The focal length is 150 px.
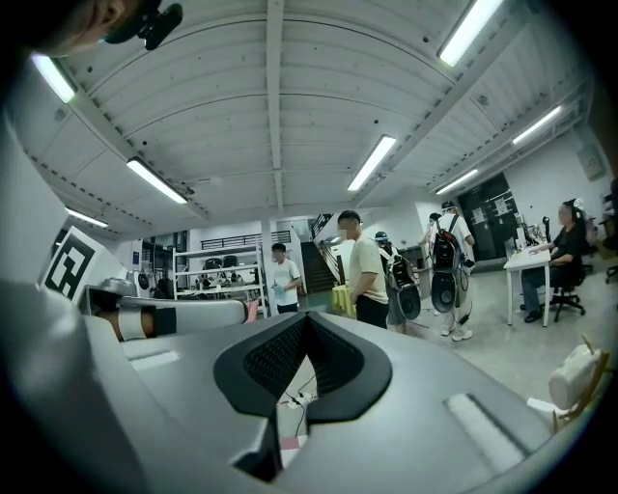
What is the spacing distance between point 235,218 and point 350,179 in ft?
9.330

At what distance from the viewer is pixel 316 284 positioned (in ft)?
17.322

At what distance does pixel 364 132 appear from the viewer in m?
1.672

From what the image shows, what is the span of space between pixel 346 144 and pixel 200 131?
1931 mm

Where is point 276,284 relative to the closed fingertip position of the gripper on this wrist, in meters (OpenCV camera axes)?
(-0.461, 0.545, 1.861)

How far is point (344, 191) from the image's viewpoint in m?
3.284

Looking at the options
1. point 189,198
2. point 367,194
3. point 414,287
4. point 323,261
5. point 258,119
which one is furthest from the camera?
point 323,261

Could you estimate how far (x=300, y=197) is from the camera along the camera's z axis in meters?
3.281

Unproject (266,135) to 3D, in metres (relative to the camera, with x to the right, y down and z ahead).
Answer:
(-0.552, -1.329, 1.555)

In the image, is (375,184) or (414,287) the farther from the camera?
(375,184)

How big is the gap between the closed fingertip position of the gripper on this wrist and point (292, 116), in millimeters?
1941

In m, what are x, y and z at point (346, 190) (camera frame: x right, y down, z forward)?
(0.844, -1.196, 3.269)

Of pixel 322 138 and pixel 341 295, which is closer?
pixel 322 138

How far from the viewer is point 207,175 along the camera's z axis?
6.425 feet

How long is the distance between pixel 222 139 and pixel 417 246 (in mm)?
4380

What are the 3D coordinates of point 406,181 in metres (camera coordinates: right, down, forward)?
(2.356, -1.467, 3.071)

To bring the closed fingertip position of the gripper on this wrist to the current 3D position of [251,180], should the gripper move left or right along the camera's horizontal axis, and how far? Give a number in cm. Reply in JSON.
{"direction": "left", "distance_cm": 103.8}

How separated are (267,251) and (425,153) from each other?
3.899 metres

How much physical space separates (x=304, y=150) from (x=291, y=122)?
1.703 ft

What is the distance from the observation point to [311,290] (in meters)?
5.218

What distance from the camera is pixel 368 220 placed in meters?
5.128

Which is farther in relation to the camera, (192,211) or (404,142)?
(192,211)

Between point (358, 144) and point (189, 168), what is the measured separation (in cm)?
257.5

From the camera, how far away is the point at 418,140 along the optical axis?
1.577 meters

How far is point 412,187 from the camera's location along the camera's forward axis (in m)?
3.303

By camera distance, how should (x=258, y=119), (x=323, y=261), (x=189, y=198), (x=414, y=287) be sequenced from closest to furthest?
(x=258, y=119), (x=414, y=287), (x=189, y=198), (x=323, y=261)

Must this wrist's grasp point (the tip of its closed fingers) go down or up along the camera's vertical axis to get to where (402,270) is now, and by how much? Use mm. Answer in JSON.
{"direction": "down", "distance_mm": 315}
